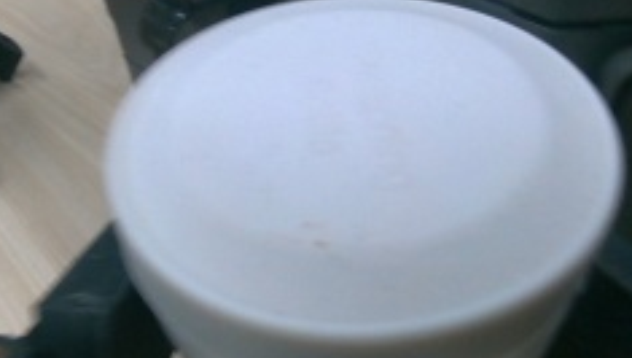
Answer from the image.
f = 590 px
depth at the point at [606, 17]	0.077 metres.
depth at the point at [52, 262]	0.191 metres.
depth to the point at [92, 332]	0.064 metres.
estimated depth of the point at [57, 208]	0.211 metres.
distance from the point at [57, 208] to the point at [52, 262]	0.027 metres.
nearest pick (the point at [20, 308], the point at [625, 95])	The point at [625, 95].
